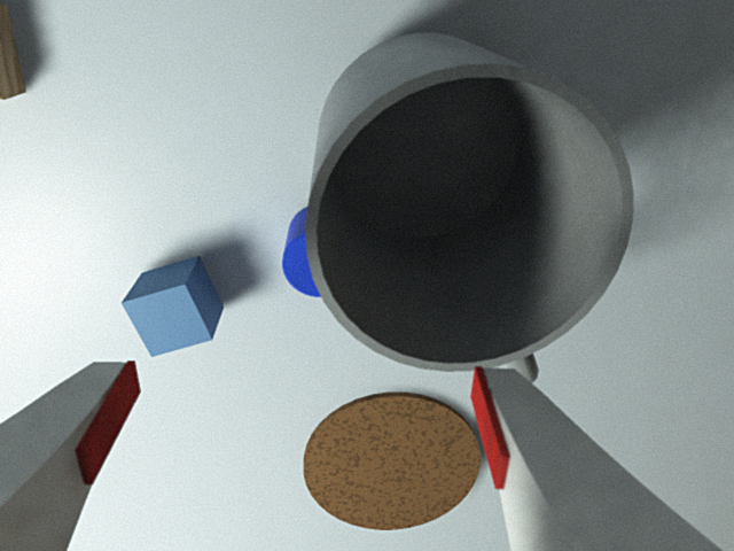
Are the camera and the spot at pixel <504, 6> separated by more than 10 centimetres? -> yes
Distance between the spot at pixel <486, 45> and the coaster @ <391, 460> please
In centimetres, please. Roughly is fine. Leave out the unit. -> 22
Under 19 centimetres from the camera, the coaster @ <391, 460>? -> no
Estimate how far from the lens the cube @ <173, 307> is. In centimetres, please. Roughly is fine. Leave out the unit. -> 24
